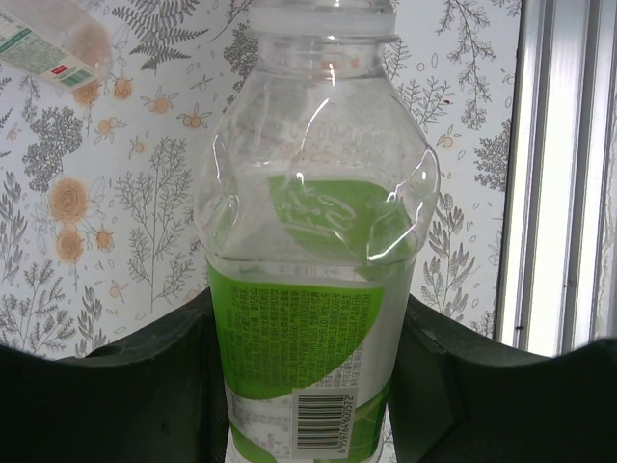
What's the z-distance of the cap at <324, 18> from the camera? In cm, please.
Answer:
Close to 6.9cm.
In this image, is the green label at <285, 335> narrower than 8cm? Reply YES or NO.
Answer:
YES
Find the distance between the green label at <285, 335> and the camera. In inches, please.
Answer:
Maybe 3.4in.
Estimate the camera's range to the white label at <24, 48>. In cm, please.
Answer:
Roughly 27.9cm from the viewpoint.
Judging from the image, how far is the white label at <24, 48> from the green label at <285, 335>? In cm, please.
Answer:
Best guess: 32.4cm.
